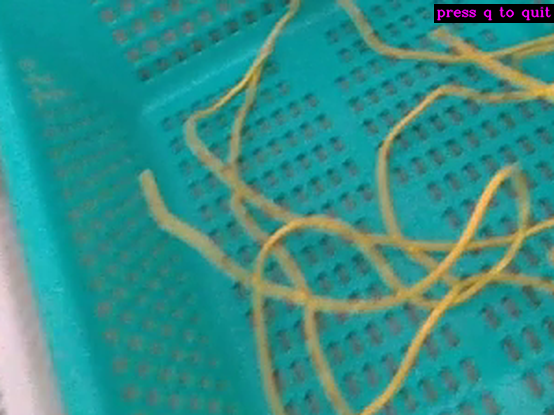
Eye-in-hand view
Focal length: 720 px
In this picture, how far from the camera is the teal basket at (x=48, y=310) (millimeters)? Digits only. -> 234
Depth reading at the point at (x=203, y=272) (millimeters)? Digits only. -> 339
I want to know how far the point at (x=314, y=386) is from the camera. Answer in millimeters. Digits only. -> 305
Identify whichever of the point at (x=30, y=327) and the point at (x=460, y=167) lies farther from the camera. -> point at (x=460, y=167)
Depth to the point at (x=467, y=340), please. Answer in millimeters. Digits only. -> 299
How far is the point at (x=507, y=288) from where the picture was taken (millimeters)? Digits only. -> 304
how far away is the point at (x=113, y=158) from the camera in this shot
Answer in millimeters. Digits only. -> 336
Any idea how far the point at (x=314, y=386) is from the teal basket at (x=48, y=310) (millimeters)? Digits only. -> 122
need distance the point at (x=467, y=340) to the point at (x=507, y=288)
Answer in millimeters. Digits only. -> 27
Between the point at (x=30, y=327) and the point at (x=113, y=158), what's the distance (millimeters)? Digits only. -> 115
